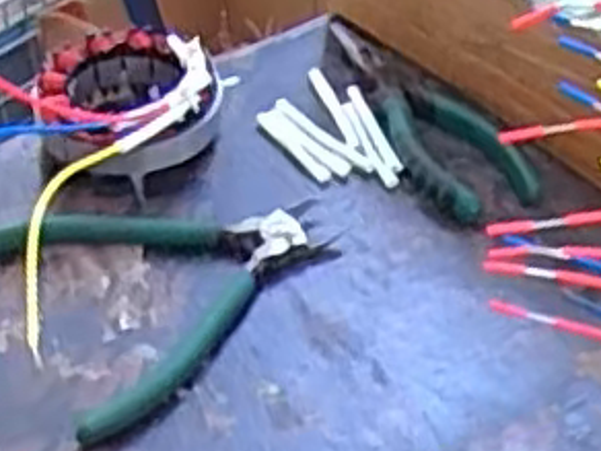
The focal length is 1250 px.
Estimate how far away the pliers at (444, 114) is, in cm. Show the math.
Edge pixels: (331, 19), (526, 208)
Real size parallel to the image plane ≈ 13.6 cm
Apparent size = √((526 − 331)² + (208 − 19)²) = 272 px
Distance = focal length × real size ÷ apparent size = 1250 × 13.6 ÷ 272 = 62.5 cm
